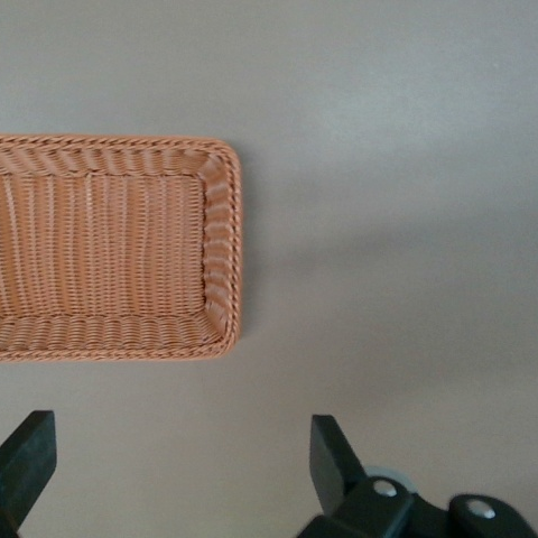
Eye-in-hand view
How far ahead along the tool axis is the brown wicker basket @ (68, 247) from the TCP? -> 0.365 m or so.
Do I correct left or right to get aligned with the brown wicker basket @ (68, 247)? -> Should be left.
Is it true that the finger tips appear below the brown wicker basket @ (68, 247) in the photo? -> Yes.
